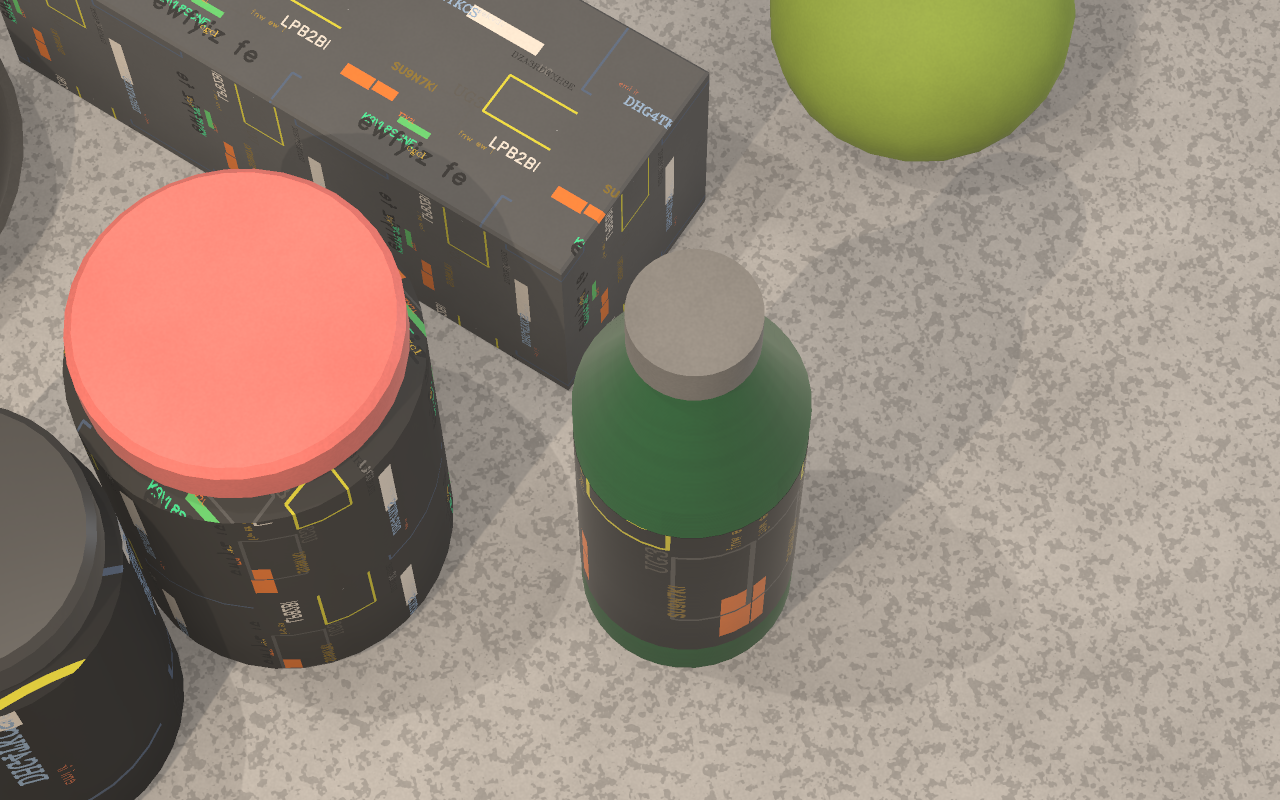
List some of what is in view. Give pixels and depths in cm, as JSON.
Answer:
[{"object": "bottle", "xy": [690, 463], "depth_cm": 67.5}]

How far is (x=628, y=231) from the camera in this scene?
0.785 meters

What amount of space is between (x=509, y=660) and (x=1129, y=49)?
0.815 ft

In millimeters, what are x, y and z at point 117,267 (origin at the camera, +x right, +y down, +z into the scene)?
(-118, -30, 688)

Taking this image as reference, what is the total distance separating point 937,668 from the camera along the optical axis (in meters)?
0.786

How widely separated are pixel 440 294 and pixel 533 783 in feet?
0.438

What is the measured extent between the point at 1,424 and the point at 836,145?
268 mm

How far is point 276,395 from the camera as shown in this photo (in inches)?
26.59

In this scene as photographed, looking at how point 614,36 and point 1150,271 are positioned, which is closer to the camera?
point 614,36

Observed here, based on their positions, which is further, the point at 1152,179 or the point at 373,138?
the point at 1152,179

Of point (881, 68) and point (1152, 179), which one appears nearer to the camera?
point (881, 68)

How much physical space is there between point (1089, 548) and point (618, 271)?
143 mm

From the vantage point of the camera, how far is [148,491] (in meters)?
0.686

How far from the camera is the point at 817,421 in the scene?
2.668 feet

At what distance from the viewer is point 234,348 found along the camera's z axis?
0.680 metres

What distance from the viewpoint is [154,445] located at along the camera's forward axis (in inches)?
26.41

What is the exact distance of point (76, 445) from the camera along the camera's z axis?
2.662 feet

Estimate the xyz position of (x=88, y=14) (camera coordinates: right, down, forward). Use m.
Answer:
(-0.143, -0.100, 0.794)
